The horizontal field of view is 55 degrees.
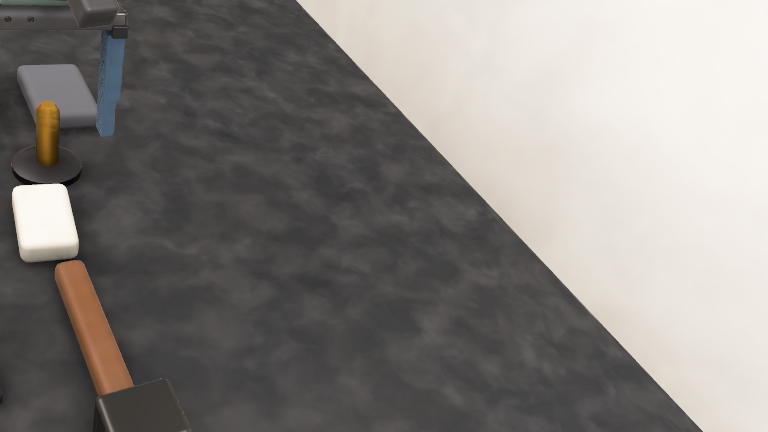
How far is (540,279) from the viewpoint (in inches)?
34.69

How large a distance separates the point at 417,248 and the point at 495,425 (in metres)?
0.243

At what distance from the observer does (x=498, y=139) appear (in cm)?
163.4

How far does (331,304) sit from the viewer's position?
748 millimetres

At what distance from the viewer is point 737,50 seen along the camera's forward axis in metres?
1.168

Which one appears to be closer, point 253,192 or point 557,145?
point 253,192

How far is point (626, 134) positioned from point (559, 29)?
258mm

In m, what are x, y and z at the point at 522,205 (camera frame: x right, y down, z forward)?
(0.304, -0.023, 1.603)

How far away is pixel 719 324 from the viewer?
1262 mm

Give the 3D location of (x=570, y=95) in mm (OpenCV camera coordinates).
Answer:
(370, -239, 1452)

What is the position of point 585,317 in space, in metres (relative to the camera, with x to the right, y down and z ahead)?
(0.234, 0.118, 0.850)

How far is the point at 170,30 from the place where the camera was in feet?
3.579

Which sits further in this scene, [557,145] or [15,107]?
[557,145]

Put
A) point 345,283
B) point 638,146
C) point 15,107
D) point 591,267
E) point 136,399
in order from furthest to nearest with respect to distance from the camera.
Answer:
point 591,267 > point 638,146 > point 15,107 > point 345,283 > point 136,399

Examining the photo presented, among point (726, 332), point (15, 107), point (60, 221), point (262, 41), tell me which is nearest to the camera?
point (60, 221)

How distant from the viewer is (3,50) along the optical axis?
3.044 feet

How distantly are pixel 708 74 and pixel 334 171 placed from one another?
68.8 centimetres

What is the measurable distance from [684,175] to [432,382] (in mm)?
778

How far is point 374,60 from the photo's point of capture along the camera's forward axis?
1.973 meters

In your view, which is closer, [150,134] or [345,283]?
[345,283]

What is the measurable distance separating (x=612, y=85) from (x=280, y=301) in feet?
2.931

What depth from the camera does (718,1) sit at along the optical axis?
1182mm

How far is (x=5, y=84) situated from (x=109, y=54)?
14.17 inches
